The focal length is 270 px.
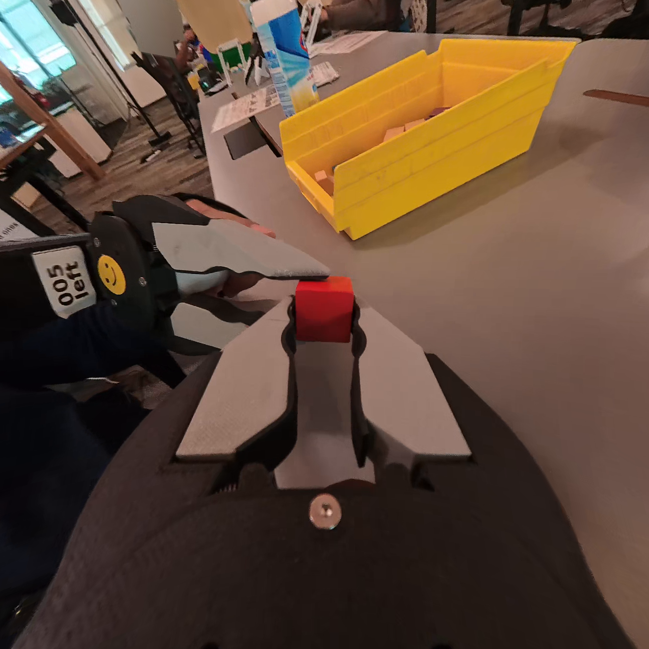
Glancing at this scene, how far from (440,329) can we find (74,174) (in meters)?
6.238

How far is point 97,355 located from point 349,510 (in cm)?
43.3

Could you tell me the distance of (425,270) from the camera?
0.297 meters

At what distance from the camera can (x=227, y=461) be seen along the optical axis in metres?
0.062

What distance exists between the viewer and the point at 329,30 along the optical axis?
1.383 meters

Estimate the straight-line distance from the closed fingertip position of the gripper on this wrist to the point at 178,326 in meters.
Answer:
0.095

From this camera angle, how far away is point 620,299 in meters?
0.221

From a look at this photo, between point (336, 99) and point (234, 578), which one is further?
point (336, 99)

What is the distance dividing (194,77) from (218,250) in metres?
2.460

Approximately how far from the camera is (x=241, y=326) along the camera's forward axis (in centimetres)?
14.9

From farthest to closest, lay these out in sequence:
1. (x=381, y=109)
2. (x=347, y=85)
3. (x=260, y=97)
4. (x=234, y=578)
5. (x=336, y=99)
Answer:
(x=260, y=97) → (x=347, y=85) → (x=381, y=109) → (x=336, y=99) → (x=234, y=578)

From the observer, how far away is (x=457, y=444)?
0.215 feet

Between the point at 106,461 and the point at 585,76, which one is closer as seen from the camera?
the point at 106,461

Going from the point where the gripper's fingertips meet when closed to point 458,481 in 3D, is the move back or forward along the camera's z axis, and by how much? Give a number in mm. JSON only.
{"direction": "back", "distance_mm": 94}

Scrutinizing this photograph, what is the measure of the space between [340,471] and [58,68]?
736.0cm

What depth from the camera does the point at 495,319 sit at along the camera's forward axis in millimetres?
242

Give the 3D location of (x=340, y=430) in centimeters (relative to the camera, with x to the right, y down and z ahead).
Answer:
(1.3, 8.8, 22.5)

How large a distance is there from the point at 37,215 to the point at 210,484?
5338 millimetres

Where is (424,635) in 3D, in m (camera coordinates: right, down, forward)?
(0.014, 0.043, 0.037)

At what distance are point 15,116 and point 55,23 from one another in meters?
1.898

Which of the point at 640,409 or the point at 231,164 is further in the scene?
the point at 231,164

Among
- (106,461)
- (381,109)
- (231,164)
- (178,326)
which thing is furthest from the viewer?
(231,164)

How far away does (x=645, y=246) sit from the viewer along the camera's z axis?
0.241 m

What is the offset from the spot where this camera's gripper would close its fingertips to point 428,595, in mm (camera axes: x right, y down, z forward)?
(16, 55, -112)

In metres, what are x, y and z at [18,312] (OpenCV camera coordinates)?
(-0.157, -0.006, 0.140)

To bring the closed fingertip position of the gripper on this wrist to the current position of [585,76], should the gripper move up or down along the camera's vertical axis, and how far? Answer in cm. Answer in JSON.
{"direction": "up", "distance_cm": 37.9}

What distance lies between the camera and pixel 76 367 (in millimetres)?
354
